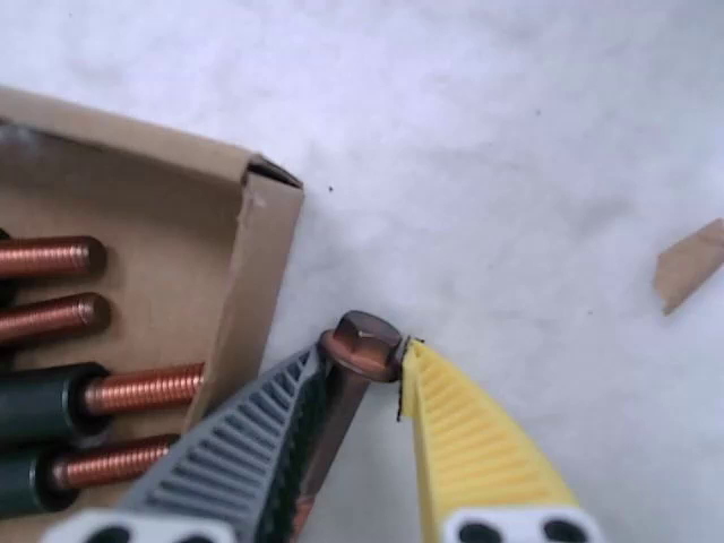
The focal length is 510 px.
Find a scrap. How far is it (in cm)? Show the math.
Position in the image: (691, 266)
Edges: (673, 243), (706, 280)
Size in pixels = √((706 - 673)² + (280 - 243)²) = 50 px
Physical size ≈ 1.3 cm
Depth = focal length × physical size / size in pixels = 510 × 1.3 / 50 = 13.3 cm
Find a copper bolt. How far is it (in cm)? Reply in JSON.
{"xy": [360, 346], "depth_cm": 11.9}
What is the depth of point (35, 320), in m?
0.15
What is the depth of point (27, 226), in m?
0.15
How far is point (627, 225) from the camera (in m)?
0.13
